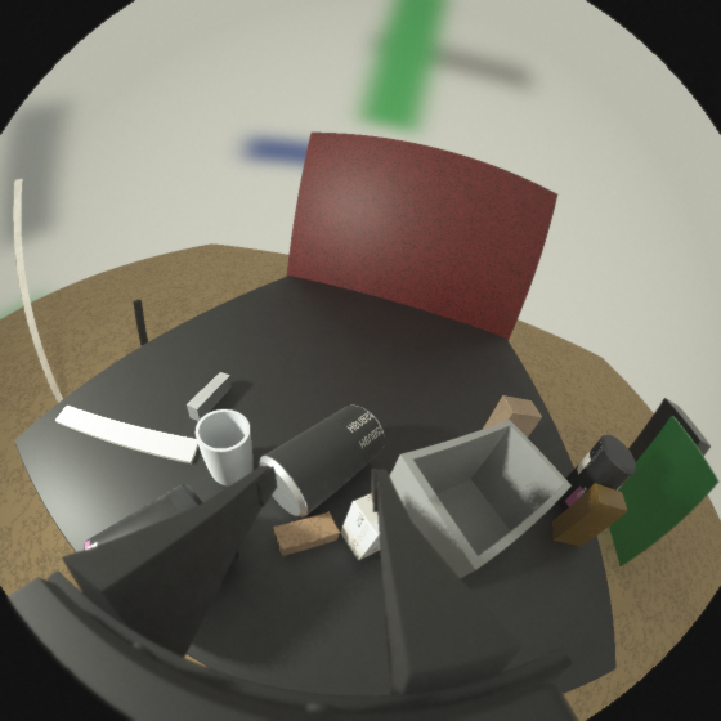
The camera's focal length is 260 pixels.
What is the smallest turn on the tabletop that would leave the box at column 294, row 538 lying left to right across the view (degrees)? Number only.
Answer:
27
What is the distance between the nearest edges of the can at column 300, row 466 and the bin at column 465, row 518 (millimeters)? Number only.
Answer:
34
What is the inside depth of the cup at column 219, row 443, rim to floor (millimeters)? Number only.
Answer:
60
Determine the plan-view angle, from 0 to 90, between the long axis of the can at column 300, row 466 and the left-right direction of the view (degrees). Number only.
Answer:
51
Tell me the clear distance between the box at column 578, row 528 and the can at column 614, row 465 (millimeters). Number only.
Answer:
12
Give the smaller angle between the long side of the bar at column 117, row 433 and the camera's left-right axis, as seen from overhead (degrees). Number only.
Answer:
7
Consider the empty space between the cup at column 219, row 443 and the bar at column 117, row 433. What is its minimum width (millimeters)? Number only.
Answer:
22
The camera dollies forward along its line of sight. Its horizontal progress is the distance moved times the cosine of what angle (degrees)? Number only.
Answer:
30
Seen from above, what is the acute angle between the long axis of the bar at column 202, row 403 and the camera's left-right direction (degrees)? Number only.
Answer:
80
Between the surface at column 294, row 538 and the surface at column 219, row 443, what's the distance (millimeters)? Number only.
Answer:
132
